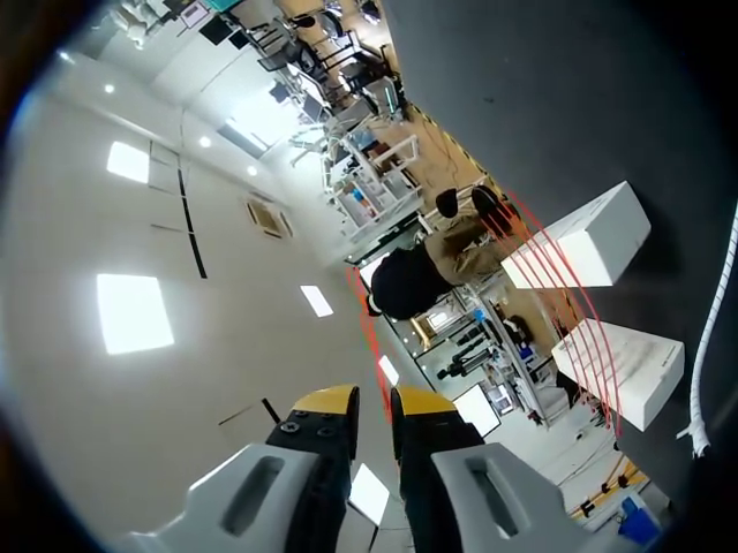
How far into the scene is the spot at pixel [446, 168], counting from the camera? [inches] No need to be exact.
About 100 in from the camera.
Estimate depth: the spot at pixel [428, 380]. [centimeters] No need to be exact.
Estimated at 572 cm.
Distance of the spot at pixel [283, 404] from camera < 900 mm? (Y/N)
N
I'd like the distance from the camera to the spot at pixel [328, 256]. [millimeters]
Around 5067 mm.
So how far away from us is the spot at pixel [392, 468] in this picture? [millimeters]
Close to 2553 mm.
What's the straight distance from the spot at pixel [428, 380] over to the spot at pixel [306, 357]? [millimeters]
Somewhere around 4042 mm.
